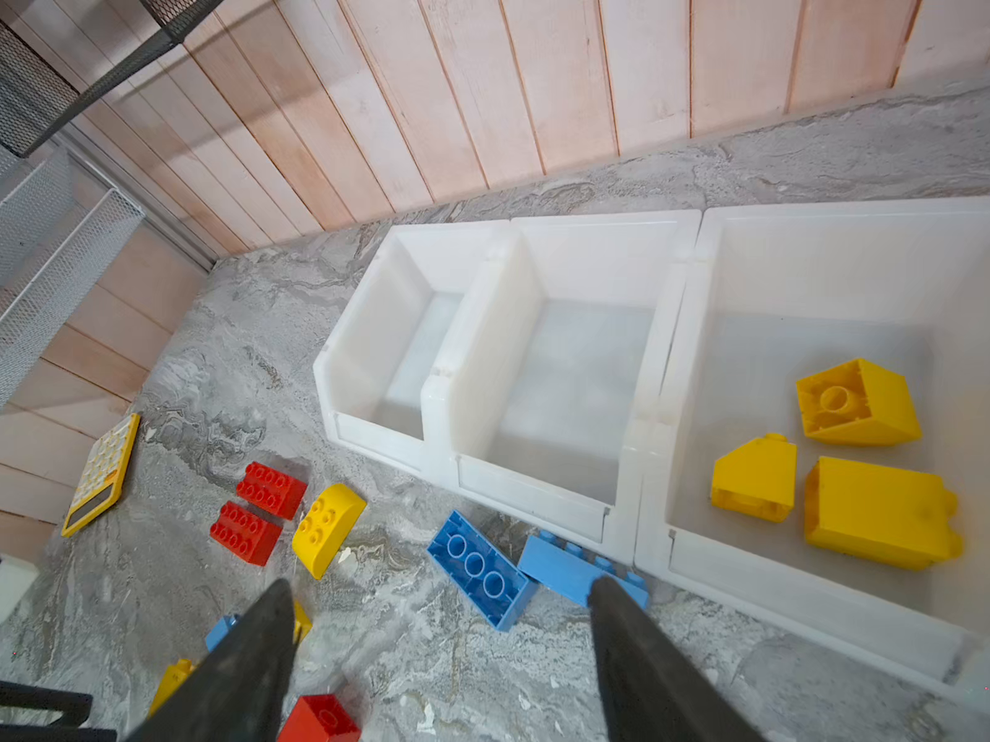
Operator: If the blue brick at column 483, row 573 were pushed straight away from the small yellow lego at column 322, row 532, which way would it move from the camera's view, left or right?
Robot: Right
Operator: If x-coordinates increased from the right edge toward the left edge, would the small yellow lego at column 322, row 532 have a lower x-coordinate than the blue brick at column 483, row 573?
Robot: No
